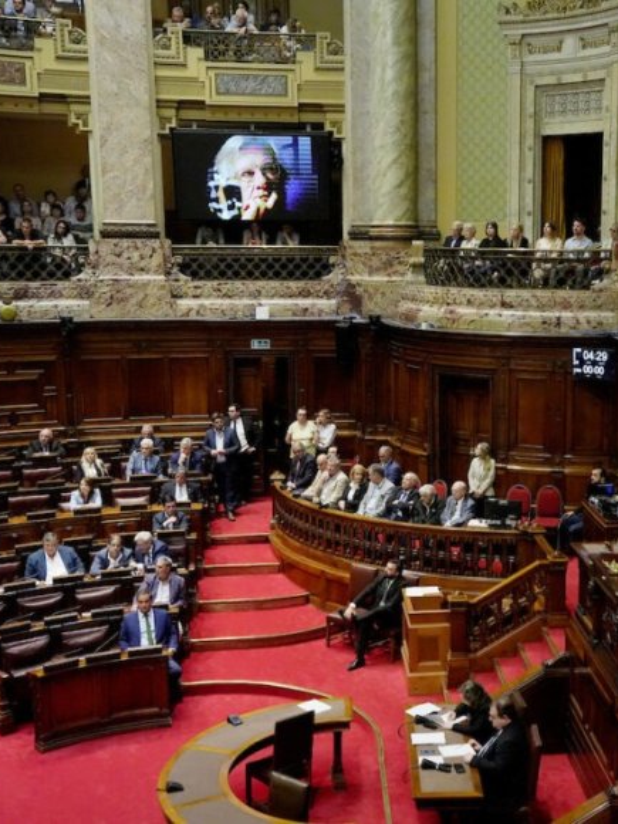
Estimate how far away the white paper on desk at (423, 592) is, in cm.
1010.2
